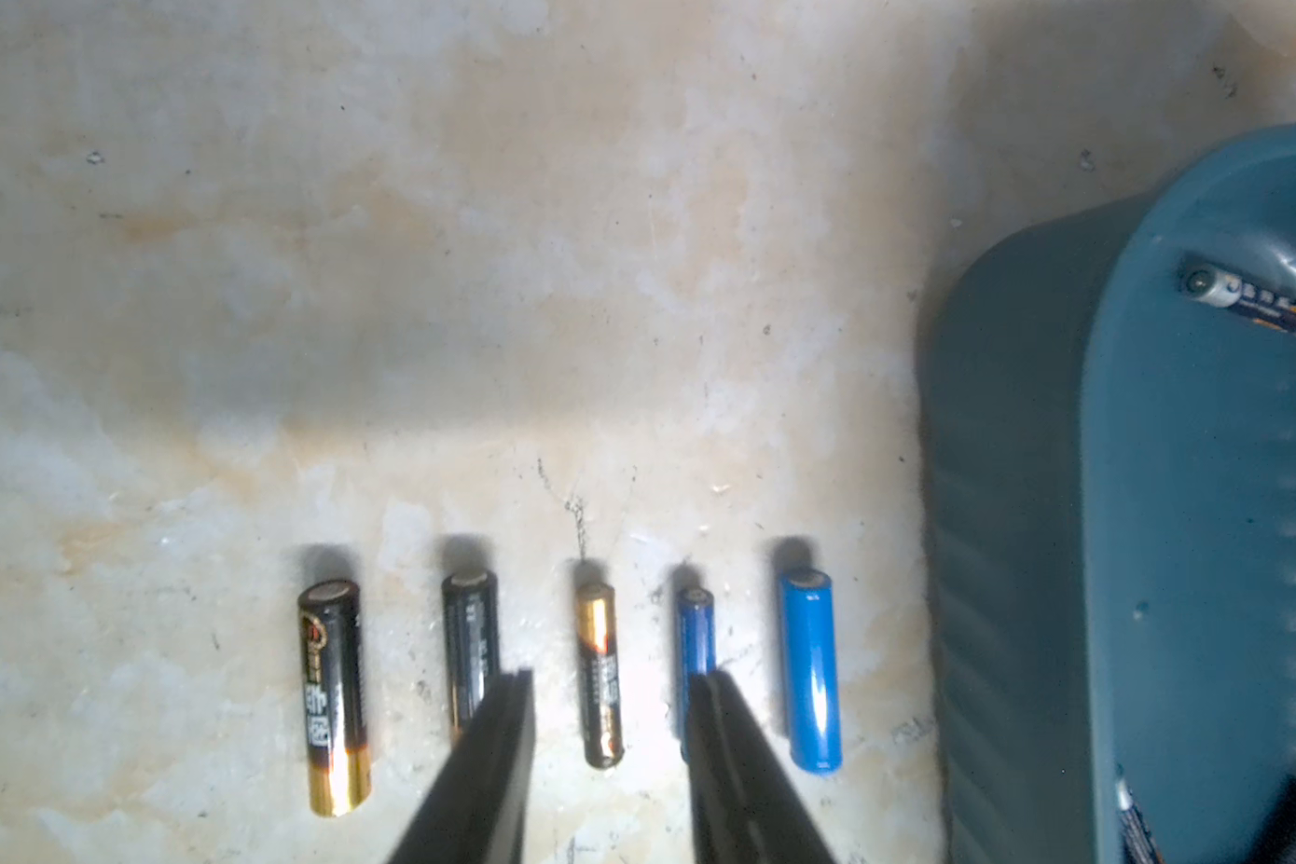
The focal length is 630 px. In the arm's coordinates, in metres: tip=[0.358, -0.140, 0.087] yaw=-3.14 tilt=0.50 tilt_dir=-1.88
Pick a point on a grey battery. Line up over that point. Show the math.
Grey battery: at (1211, 284)
Spot straight below the gripper: (585, 551)
Offset right in the image ≈ 0.181 m
Offset up in the image ≈ 0.068 m
Image right, in the arm's axes = (cos(yaw), sin(yaw)) = (cos(-3.14), sin(-3.14)) = (-1.000, -0.002)
Image up, in the arm's axes = (-sin(yaw), cos(yaw)) = (0.002, -1.000)
Move = offset right × image right + offset up × image up = 0.181 × (-1.000, -0.002) + 0.068 × (0.002, -1.000) = (-0.181, -0.068) m
Goal = tip + move = (0.358, -0.140) + (-0.181, -0.068) = (0.177, -0.208) m
Distance to move = √((-0.181)² + (-0.068)²) = 0.193 m
Lined up to begin with (within 0.02 m)? 0.193 ≥ 0.02, so no
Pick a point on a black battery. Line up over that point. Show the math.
Black battery: at (472, 591)
Spot straight below the gripper: (585, 551)
Offset right in the image ≈ -0.028 m
Offset up in the image ≈ -0.004 m
Image right, in the arm's axes = (cos(yaw), sin(yaw)) = (cos(-3.14), sin(-3.14)) = (-1.000, -0.002)
Image up, in the arm's axes = (-sin(yaw), cos(yaw)) = (0.002, -1.000)
Move = offset right × image right + offset up × image up = -0.028 × (-1.000, -0.002) + (-0.004) × (0.002, -1.000) = (0.028, 0.004) m
Goal = tip + move = (0.358, -0.140) + (0.028, 0.004) = (0.386, -0.136) m
Distance to move = √(0.028² + 0.004²) = 0.028 m
Lined up to begin with (within 0.02 m)? 0.028 ≥ 0.02, so no
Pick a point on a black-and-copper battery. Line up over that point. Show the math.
Black-and-copper battery: at (335, 598)
Spot straight below the gripper: (585, 551)
Offset right in the image ≈ -0.059 m
Offset up in the image ≈ -0.004 m
Image right, in the arm's axes = (cos(yaw), sin(yaw)) = (cos(-3.14), sin(-3.14)) = (-1.000, -0.002)
Image up, in the arm's axes = (-sin(yaw), cos(yaw)) = (0.002, -1.000)
Move = offset right × image right + offset up × image up = -0.059 × (-1.000, -0.002) + (-0.004) × (0.002, -1.000) = (0.059, 0.004) m
Goal = tip + move = (0.358, -0.140) + (0.059, 0.004) = (0.417, -0.136) m
Distance to move = √(0.059² + 0.004²) = 0.059 m
Lined up to begin with (within 0.02 m)? 0.059 ≥ 0.02, so no
